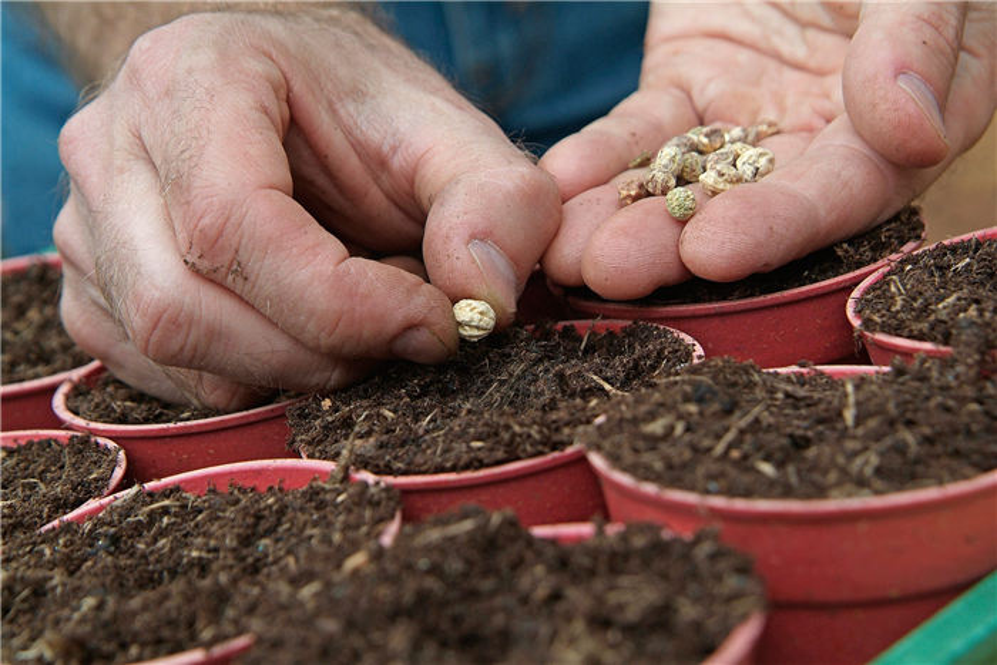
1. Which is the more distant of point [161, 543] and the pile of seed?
The pile of seed.
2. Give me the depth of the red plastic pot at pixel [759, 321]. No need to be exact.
23 centimeters.
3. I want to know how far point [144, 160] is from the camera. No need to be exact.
24 centimeters.
